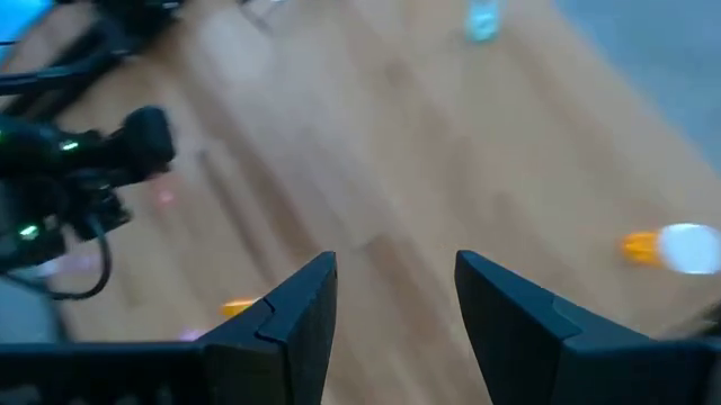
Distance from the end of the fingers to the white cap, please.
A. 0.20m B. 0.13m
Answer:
A. 0.20m
